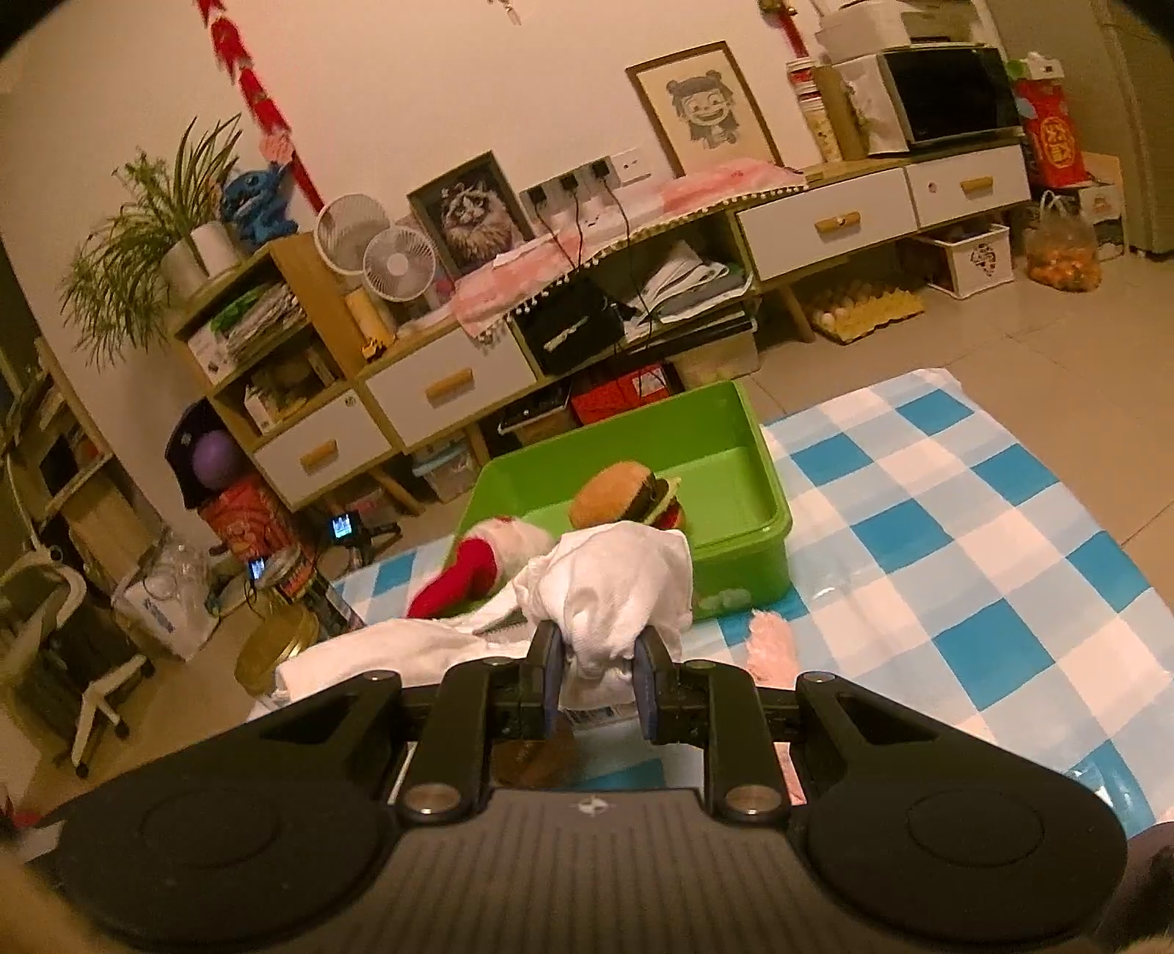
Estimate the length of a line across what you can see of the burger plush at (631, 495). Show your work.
Real span ≈ 7.0 cm
Endpoints: (577, 495), (676, 495)
Span in pixels = 676 − 577 = 99 px
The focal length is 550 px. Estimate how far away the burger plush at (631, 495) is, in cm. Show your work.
Distance = focal length × real span ÷ span in pixels = 550 × 7.0 ÷ 99 = 38.9 cm
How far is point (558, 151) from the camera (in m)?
1.154
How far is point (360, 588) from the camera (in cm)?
57.9
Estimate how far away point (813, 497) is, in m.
0.386
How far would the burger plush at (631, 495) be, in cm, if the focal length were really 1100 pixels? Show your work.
Distance = focal length × real span ÷ span in pixels = 1100 × 7.0 ÷ 99 = 77.8 cm
